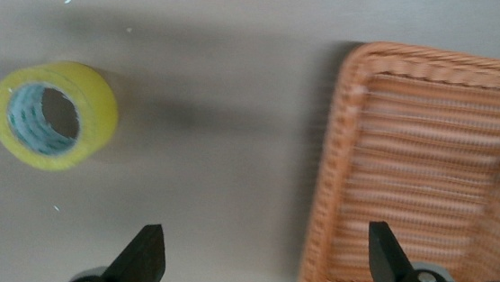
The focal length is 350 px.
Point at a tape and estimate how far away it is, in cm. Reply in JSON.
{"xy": [47, 148], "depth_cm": 37.7}
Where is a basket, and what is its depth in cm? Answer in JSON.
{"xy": [448, 146], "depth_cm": 39.2}
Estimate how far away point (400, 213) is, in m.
0.412
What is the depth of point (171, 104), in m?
0.390
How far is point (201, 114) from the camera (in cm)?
39.0
